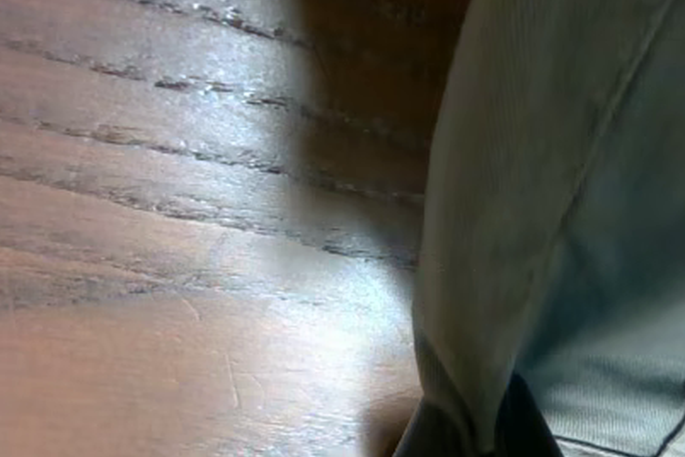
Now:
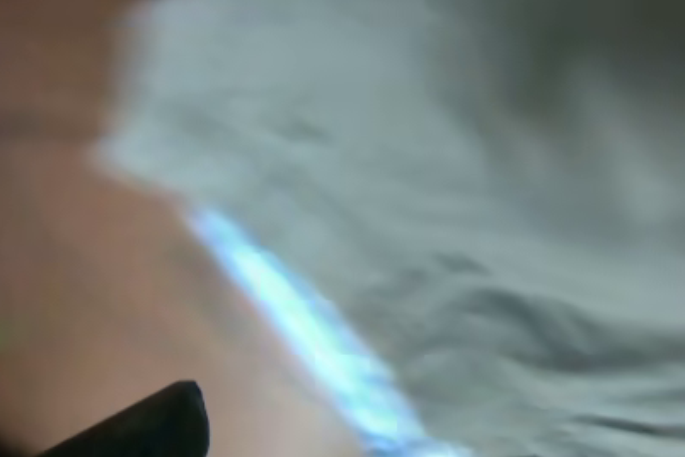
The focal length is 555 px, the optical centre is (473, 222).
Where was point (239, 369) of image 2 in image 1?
out of view
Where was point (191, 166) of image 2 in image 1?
out of view
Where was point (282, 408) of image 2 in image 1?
out of view
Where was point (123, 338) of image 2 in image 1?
out of view
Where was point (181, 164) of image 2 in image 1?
out of view
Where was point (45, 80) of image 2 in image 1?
out of view
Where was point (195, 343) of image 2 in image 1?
out of view
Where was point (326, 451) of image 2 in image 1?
out of view
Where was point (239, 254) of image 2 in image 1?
out of view
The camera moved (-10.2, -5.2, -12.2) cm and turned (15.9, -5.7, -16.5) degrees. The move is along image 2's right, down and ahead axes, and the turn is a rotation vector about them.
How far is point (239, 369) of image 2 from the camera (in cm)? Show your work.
Same point in image 1: out of view, so can't triangulate
Depth by eye ≈ 23.1 cm
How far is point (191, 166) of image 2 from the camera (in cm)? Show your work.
Same point in image 1: out of view, so can't triangulate
Depth by eye ≈ 20.7 cm
